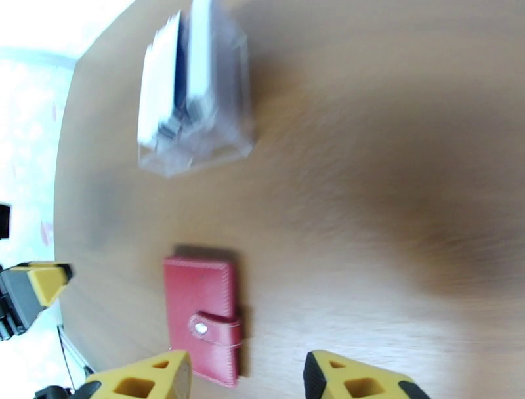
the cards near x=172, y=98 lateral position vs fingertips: Left: 0.054m.
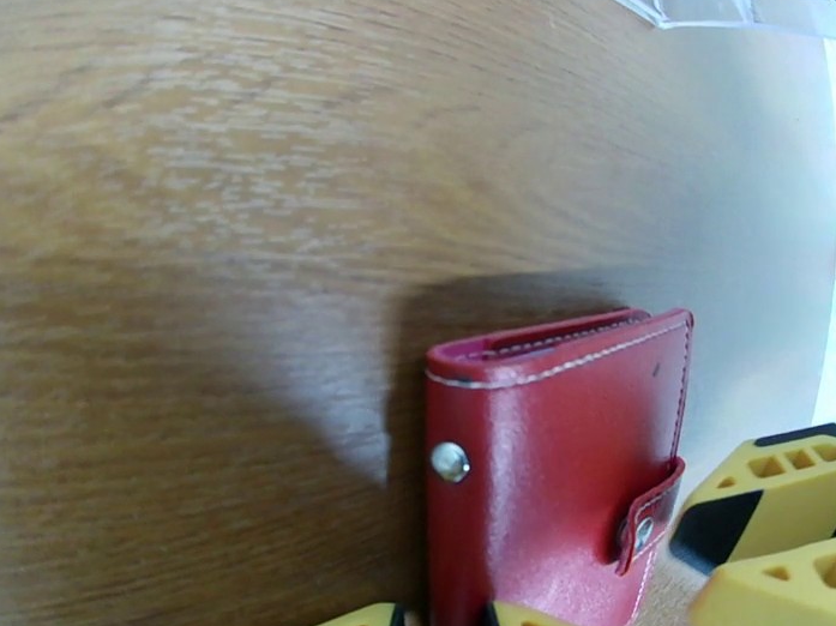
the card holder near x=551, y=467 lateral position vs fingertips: Right: 0.015m.
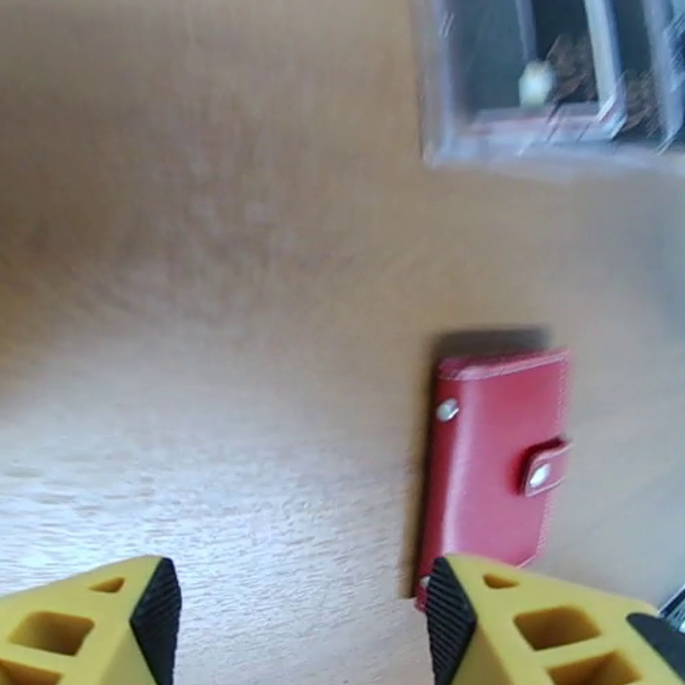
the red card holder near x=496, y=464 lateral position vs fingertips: Right: 0.072m.
